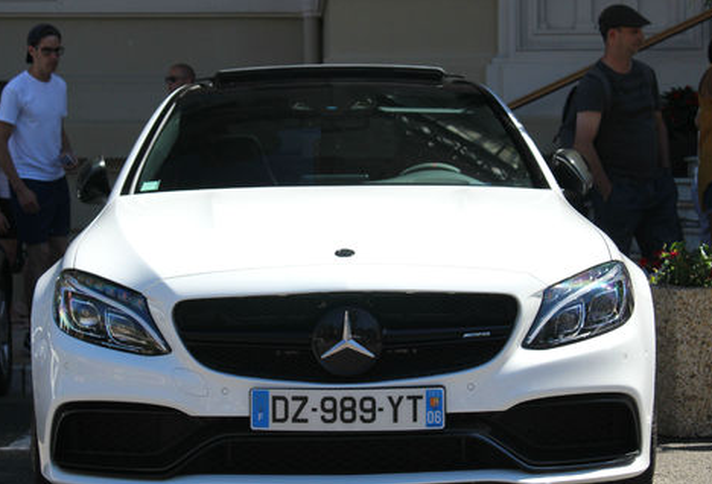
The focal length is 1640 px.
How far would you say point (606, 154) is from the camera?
27.3ft

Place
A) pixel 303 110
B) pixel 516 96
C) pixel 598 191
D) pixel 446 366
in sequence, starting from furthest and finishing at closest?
1. pixel 516 96
2. pixel 598 191
3. pixel 303 110
4. pixel 446 366

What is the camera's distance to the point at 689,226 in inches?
466

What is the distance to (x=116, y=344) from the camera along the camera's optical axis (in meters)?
4.78

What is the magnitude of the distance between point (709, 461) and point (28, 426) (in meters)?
3.06

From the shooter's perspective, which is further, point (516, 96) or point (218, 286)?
point (516, 96)

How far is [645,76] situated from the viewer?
842 cm

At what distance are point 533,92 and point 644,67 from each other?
426 cm

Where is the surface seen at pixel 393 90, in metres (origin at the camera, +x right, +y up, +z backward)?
(0.15, 0.62, -6.66)

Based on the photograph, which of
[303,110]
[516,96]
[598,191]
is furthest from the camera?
[516,96]

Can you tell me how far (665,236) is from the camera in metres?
8.40

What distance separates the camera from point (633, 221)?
27.3 feet

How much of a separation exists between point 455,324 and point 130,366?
948 mm

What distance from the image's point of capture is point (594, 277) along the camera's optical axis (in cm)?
497

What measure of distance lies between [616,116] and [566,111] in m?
0.33

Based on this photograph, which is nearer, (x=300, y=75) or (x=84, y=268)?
(x=84, y=268)

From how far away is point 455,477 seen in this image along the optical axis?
4709mm

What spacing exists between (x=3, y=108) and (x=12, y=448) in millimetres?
3550

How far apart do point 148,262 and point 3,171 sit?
5.01 m

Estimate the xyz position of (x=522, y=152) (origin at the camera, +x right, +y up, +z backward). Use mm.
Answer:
(633, 338, -6231)

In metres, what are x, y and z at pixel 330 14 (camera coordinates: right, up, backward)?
(-0.20, 1.79, -12.93)

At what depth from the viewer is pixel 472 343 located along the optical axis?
474 centimetres

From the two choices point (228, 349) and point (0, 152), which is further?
point (0, 152)
